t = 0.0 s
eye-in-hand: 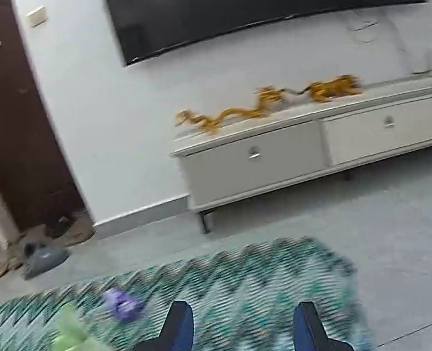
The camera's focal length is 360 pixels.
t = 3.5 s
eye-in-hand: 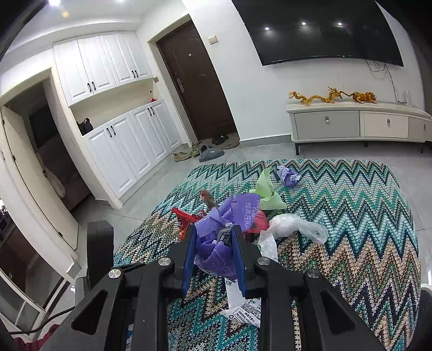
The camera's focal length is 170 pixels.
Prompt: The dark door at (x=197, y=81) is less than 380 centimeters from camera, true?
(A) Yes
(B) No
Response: (A)

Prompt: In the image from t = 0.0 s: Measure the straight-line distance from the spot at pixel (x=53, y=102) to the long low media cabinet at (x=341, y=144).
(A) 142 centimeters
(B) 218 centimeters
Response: (A)

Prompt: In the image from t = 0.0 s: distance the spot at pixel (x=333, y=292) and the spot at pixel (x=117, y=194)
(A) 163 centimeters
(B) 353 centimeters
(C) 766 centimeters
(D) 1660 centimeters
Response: (A)

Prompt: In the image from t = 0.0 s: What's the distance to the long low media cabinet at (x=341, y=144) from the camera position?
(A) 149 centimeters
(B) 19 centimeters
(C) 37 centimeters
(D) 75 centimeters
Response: (A)

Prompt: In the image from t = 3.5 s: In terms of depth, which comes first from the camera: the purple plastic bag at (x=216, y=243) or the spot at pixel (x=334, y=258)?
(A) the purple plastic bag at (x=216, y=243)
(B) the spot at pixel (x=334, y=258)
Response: (A)

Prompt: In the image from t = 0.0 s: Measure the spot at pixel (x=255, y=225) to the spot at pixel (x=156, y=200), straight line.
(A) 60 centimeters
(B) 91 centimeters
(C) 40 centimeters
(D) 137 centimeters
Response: (A)

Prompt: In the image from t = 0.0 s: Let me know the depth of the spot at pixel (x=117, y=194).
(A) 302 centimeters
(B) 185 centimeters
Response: (B)

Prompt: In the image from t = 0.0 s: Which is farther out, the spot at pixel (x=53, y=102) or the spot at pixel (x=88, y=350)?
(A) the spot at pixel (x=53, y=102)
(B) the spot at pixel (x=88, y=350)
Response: (A)

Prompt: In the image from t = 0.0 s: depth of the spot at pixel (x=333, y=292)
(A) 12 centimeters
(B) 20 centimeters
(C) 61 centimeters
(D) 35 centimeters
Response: (D)

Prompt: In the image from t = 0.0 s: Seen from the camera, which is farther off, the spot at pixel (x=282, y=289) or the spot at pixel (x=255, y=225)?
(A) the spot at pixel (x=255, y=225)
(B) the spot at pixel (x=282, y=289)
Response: (A)

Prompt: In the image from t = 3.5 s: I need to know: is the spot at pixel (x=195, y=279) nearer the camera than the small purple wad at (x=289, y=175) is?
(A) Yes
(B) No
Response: (A)

